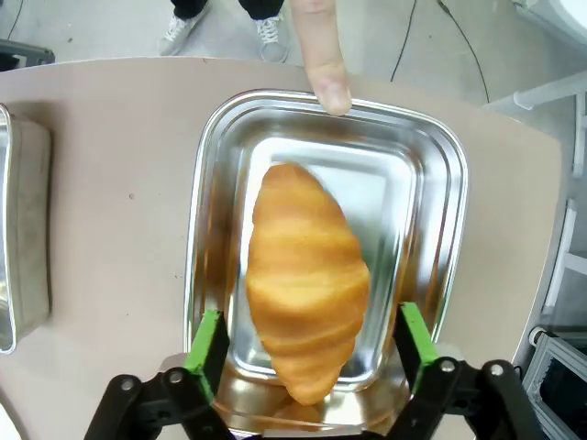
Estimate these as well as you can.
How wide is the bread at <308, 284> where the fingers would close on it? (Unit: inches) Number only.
2.5

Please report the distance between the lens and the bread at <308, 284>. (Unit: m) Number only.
0.154

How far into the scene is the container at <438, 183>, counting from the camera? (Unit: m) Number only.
0.162

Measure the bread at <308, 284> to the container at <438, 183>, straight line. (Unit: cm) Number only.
8.6

